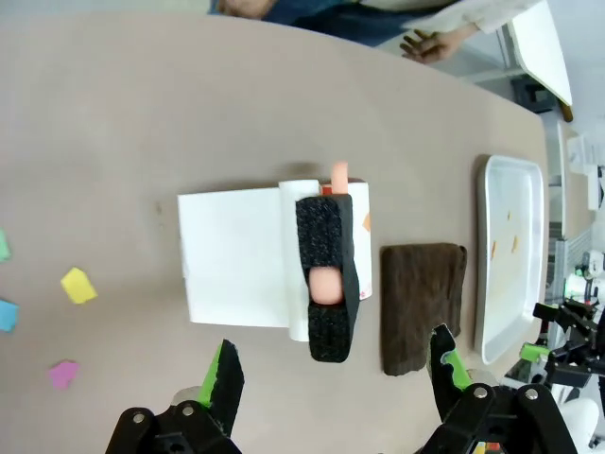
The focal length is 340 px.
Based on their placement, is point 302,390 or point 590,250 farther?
point 590,250

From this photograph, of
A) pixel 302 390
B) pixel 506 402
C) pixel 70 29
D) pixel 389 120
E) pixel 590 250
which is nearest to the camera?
pixel 506 402

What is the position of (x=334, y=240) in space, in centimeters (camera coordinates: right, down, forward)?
(1.4, 0.4, 15.1)

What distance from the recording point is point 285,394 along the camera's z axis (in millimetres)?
319

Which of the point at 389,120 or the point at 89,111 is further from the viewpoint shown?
the point at 389,120

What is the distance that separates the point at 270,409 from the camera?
1.020 ft

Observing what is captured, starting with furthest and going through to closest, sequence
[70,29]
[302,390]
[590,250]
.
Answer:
[590,250] → [302,390] → [70,29]

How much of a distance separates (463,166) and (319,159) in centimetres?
27.0

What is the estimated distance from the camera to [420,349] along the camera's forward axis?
410 mm

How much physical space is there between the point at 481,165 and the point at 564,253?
1.471m

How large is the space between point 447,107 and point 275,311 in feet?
1.274

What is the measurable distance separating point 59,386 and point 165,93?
0.248 meters

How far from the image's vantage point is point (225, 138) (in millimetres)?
272

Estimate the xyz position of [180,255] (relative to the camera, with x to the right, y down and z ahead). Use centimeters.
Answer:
(-9.6, 1.8, 25.6)

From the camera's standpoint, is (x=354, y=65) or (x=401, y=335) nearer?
(x=354, y=65)

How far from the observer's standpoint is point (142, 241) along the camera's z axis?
0.239 m

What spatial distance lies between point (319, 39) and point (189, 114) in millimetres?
162

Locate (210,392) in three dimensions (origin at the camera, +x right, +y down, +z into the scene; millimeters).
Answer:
(-28, 49, 95)

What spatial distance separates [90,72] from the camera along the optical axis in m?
0.204

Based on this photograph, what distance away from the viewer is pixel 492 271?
0.541 metres

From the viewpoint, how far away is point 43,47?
0.179 m

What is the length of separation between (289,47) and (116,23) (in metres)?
0.163

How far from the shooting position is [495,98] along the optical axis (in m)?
0.539
